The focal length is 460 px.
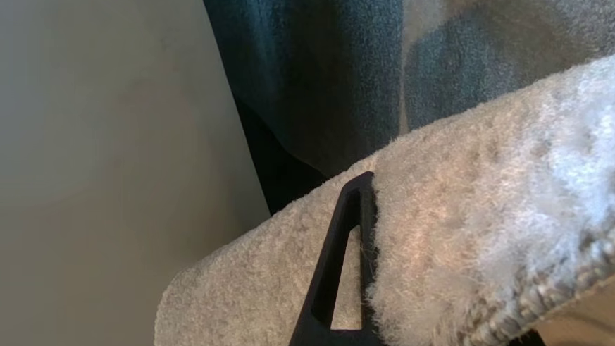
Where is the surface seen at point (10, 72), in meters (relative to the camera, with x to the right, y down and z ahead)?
(-0.110, -0.037, 0.187)

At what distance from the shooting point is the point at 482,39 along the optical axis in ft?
0.854

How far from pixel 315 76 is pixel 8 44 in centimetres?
29.4

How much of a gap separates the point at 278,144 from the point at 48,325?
387mm

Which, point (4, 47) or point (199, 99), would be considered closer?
point (4, 47)

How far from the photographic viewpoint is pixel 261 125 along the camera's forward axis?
60.1 cm

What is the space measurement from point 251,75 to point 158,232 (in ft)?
1.088

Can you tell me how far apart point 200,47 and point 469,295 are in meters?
0.193

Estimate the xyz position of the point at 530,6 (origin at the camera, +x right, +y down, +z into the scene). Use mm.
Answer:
(115, -86, 227)

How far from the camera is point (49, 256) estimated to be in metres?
0.225

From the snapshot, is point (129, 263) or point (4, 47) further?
point (129, 263)

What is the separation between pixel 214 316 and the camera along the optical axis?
0.212 m

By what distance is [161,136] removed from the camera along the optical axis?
0.790ft

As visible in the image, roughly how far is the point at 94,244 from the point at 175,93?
0.085 metres

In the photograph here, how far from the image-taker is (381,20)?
12.98 inches

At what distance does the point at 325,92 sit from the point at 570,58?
0.254 metres

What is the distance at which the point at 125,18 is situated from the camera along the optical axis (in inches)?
8.12

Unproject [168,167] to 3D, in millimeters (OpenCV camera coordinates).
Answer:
(-72, -2, 251)

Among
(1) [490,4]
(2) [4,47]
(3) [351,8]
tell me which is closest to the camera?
(2) [4,47]

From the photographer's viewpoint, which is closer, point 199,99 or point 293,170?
point 199,99

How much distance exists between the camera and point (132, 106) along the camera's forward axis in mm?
224

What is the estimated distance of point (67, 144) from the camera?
211 mm

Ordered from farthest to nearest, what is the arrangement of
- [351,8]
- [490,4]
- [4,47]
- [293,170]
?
1. [293,170]
2. [351,8]
3. [490,4]
4. [4,47]
